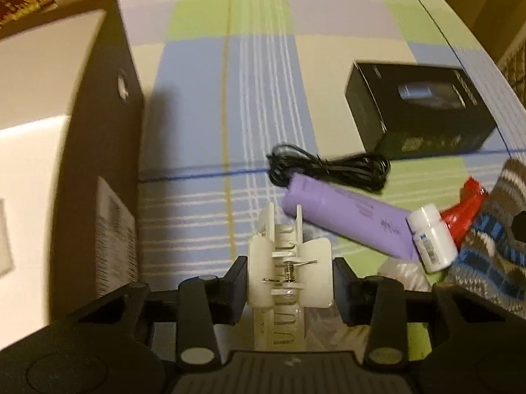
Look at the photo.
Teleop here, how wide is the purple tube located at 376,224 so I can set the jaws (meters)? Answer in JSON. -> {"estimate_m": 0.033}
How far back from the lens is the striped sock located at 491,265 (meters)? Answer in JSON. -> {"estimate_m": 0.192}
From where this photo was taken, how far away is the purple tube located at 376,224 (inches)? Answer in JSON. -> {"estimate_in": 8.8}
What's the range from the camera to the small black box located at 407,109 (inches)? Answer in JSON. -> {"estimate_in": 9.5}
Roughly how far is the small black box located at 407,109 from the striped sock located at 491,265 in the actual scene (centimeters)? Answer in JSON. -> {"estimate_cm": 13.7}
